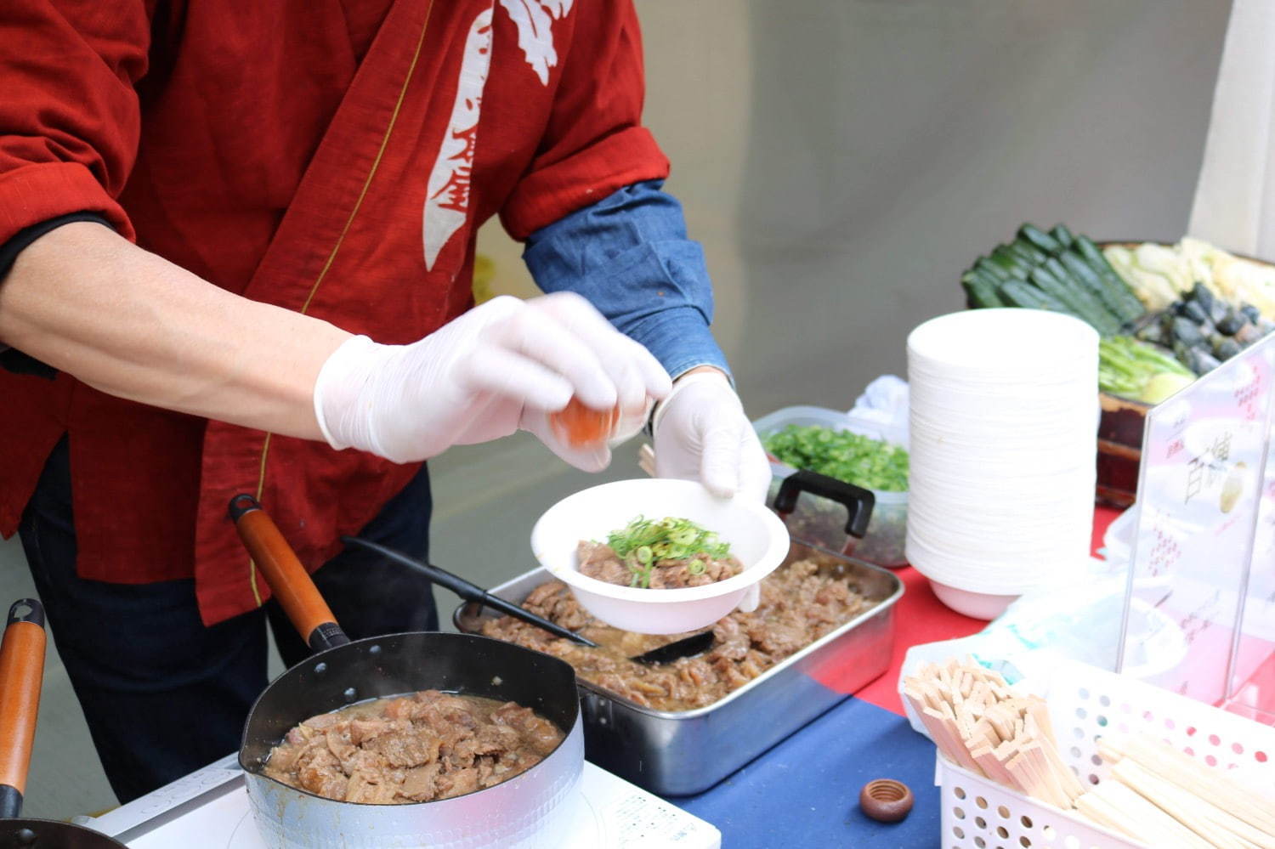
The Euclidean distance from the spot at [1251, 670] to the white plastic bowl at [660, 504] measures 0.412m.
The white latex glove at [484, 382] and the stainless steel tray at [742, 709] sit about 0.269m from each other.
Looking through the camera, the metal pot at [387, 677] is about 0.968m away.
The estimated depth of the white plastic bowl at [660, 504] from the camera is 1.065m.
Along the camera's viewing axis, the spot at [104, 489] is 1.103m out.
The range from the camera to the spot at [96, 673] is 1.147m.
